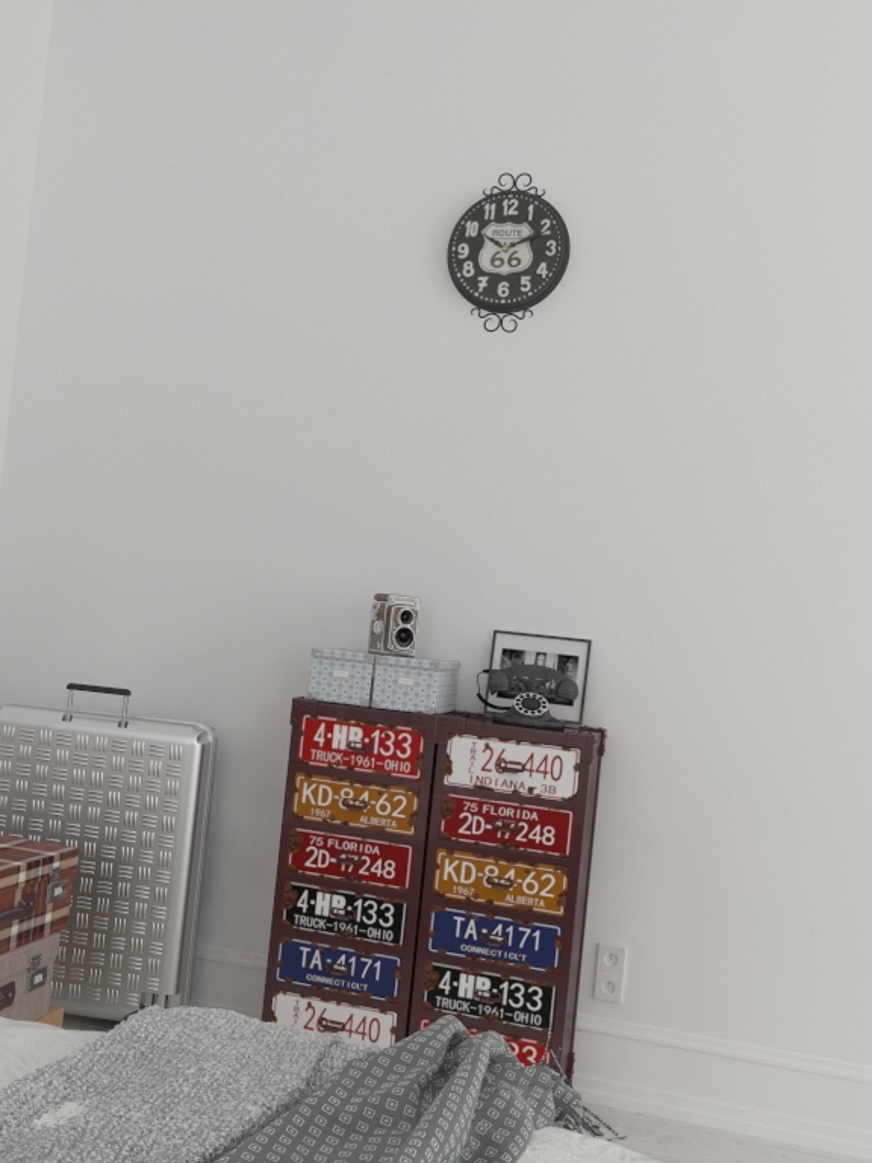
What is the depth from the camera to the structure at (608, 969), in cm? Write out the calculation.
Opposite edges: (613, 944), (608, 1002)
True size across the line of sight ≈ 14.6 cm
Apparent size = √((613 − 608)² + (1002 − 944)²) = 58 px
Focal length ≈ 1340 px
Distance from the camera = focal length × true size ÷ apparent size = 1340 × 14.6 ÷ 58 = 337.3 cm
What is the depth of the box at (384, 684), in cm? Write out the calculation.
Opposite edges: (310, 672), (457, 689)
True size across the line of sight ≈ 37.9 cm
Apparent size = √((457 − 310)² + (689 − 672)²) = 148 px
Distance from the camera = focal length × true size ÷ apparent size = 1340 × 37.9 ÷ 148 = 343.1 cm
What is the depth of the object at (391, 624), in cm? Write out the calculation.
Opposite edges: (397, 594), (391, 655)
True size across the line of sight ≈ 15.6 cm
Apparent size = √((397 − 391)² + (655 − 594)²) = 61 px
Distance from the camera = focal length × true size ÷ apparent size = 1340 × 15.6 ÷ 61 = 342.7 cm
